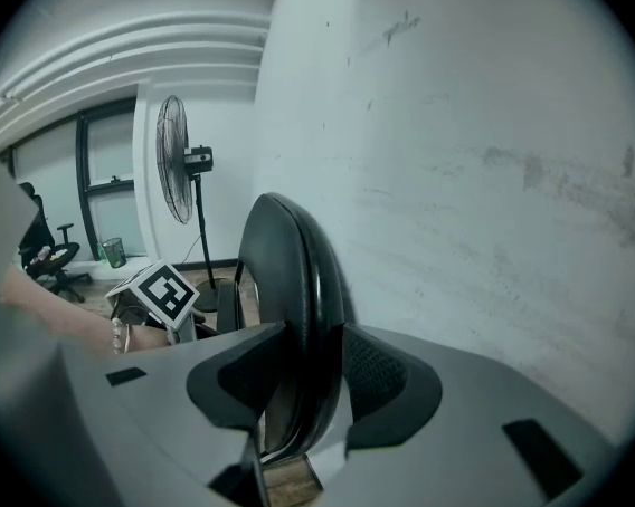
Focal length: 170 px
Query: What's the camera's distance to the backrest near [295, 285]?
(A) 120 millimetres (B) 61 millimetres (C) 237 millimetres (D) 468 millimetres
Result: A
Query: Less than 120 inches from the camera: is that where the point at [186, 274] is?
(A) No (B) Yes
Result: B
